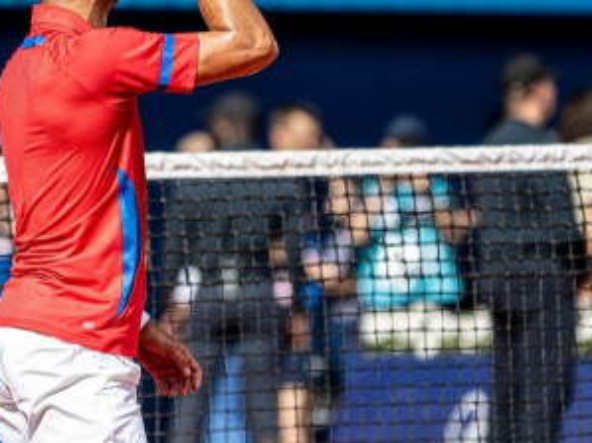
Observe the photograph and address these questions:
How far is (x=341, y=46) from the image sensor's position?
93.4 ft

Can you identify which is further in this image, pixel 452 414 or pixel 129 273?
pixel 452 414

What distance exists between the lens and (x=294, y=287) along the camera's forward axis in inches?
678

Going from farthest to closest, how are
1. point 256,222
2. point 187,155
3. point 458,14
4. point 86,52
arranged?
1. point 458,14
2. point 256,222
3. point 187,155
4. point 86,52

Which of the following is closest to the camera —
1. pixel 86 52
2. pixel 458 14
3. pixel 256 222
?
pixel 86 52

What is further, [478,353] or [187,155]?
[478,353]

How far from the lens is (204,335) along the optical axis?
17.3 m

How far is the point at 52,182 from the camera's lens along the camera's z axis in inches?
369

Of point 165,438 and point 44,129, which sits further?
point 165,438

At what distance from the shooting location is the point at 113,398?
930 centimetres

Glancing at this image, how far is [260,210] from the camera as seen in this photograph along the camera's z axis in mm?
16628

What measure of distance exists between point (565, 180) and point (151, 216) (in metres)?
2.00

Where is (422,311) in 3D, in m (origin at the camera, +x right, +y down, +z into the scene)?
(0.55, 0.39, 16.33)

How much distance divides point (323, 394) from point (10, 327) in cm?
873

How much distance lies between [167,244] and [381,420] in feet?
5.14

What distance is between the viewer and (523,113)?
18.3 metres

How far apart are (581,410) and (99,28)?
857cm

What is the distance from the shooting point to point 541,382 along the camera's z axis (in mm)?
16862

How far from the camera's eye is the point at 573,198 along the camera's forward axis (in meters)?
17.4

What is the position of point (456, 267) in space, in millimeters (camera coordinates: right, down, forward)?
(752, 218, 17720)

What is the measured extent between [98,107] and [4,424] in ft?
3.18

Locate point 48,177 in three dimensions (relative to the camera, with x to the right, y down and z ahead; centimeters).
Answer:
(-62, -11, 938)

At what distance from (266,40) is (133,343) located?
0.89m
